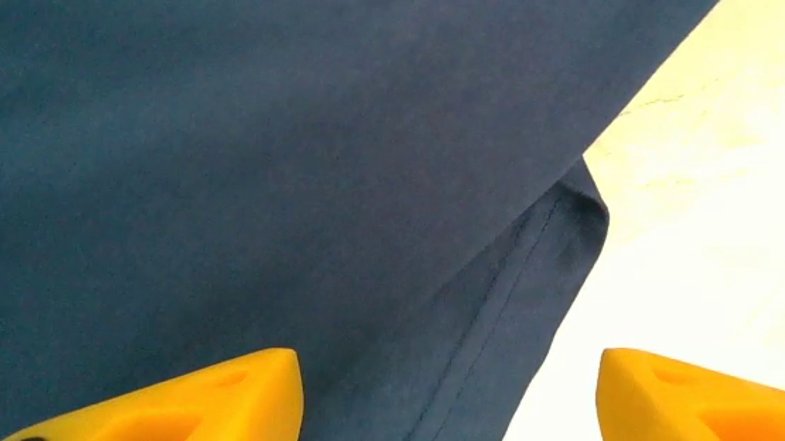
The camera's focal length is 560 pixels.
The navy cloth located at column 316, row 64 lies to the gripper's left.
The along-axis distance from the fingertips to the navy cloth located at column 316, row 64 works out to 3.6 in.
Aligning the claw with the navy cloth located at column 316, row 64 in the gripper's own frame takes 1.5 in to the left and 1.1 in up.
